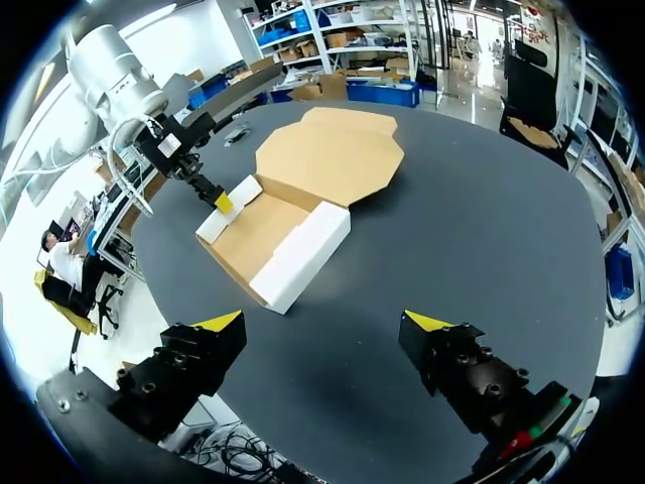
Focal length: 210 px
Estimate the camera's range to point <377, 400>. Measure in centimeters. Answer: 16.3 cm
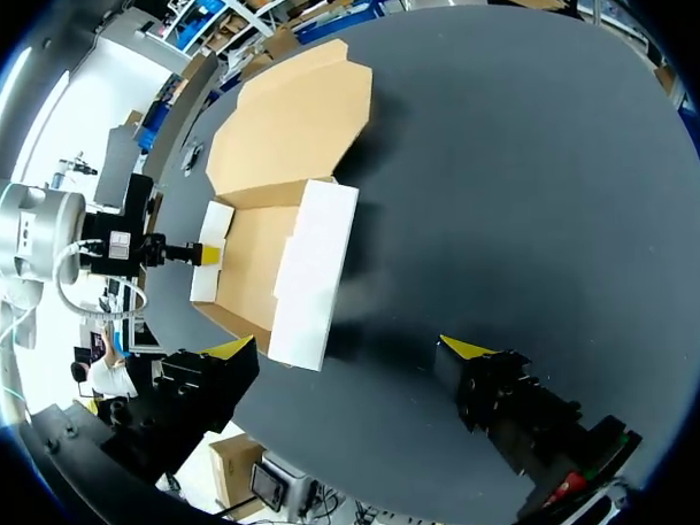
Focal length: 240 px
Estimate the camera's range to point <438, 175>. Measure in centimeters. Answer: 18.1 cm
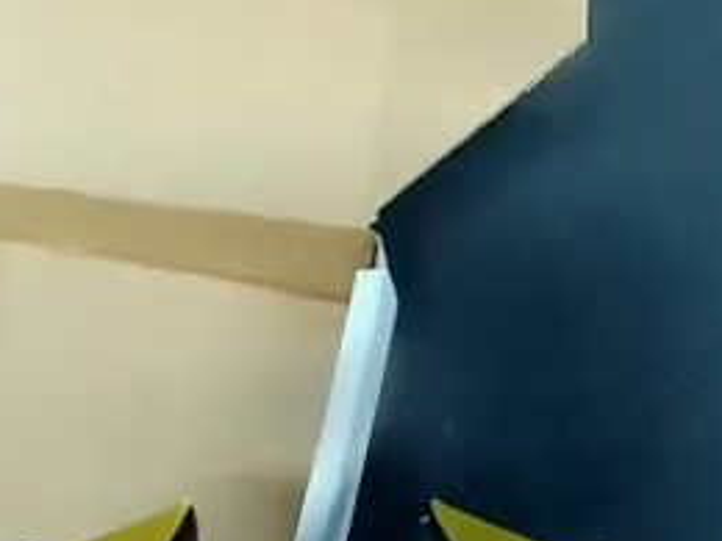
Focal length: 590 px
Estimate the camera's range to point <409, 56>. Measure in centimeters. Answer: 10.7 cm
